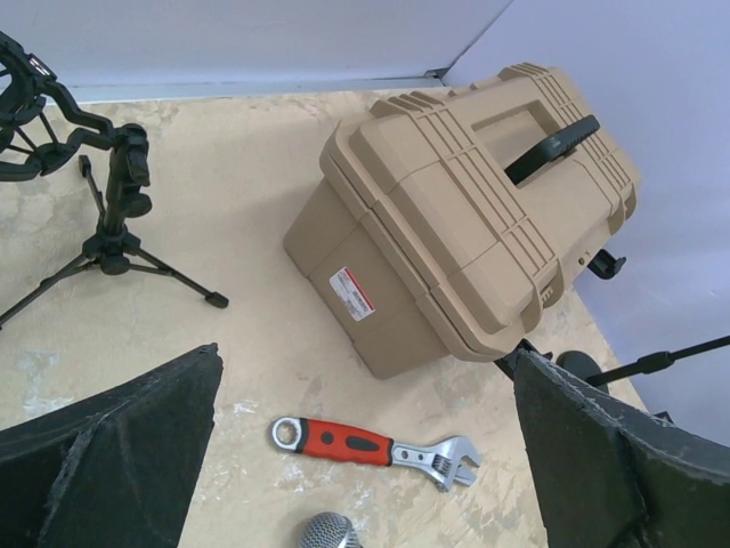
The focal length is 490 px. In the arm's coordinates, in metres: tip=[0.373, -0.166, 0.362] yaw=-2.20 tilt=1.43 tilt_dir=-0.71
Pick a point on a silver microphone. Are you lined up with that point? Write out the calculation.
Silver microphone: pixel (327, 522)
Going straight down, the gripper lands at: (164, 500)
Gap right in the picture ≈ 0.132 m
Gap up in the picture ≈ -0.011 m
Picture right, in the arm's axes = (cos(yaw), sin(yaw)) = (cos(-2.20), sin(-2.20)) = (-0.589, -0.808)
Picture up, in the arm's axes = (-sin(yaw), cos(yaw)) = (0.808, -0.589)
Move = gap right · picture right + gap up · picture up = 0.132 · (-0.589, -0.808) + (-0.011) · (0.808, -0.589) = (-0.087, -0.100) m
Goal = tip + move = (0.373, -0.166) + (-0.087, -0.100) = (0.286, -0.266) m
Length of the move = √((-0.087)² + (-0.100)²) = 0.133 m
Lined up (within 0.02 m)? 0.133 ≥ 0.02, so no
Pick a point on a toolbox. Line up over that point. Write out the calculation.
Toolbox: pixel (438, 248)
Going straight down, the gripper lands at: (164, 500)
Gap right in the picture ≈ 0.138 m
Gap up in the picture ≈ 0.179 m
Picture right, in the arm's axes = (cos(yaw), sin(yaw)) = (cos(-2.20), sin(-2.20)) = (-0.589, -0.808)
Picture up, in the arm's axes = (-sin(yaw), cos(yaw)) = (0.808, -0.589)
Move = gap right · picture right + gap up · picture up = 0.138 · (-0.589, -0.808) + 0.179 · (0.808, -0.589) = (0.063, -0.217) m
Goal = tip + move = (0.373, -0.166) + (0.063, -0.217) = (0.436, -0.383) m
Length of the move = √(0.063² + (-0.217)²) = 0.226 m
Lined up already (within 0.02 m)? 0.226 ≥ 0.02, so no
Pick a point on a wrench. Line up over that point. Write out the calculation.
Wrench: pixel (324, 440)
Going straight down, the gripper lands at: (164, 500)
Gap right in the picture ≈ 0.136 m
Gap up in the picture ≈ 0.066 m
Picture right, in the arm's axes = (cos(yaw), sin(yaw)) = (cos(-2.20), sin(-2.20)) = (-0.589, -0.808)
Picture up, in the arm's axes = (-sin(yaw), cos(yaw)) = (0.808, -0.589)
Move = gap right · picture right + gap up · picture up = 0.136 · (-0.589, -0.808) + 0.066 · (0.808, -0.589) = (-0.027, -0.149) m
Goal = tip + move = (0.373, -0.166) + (-0.027, -0.149) = (0.346, -0.315) m
Length of the move = √((-0.027)² + (-0.149)²) = 0.151 m
Lined up already (within 0.02 m)? 0.151 ≥ 0.02, so no
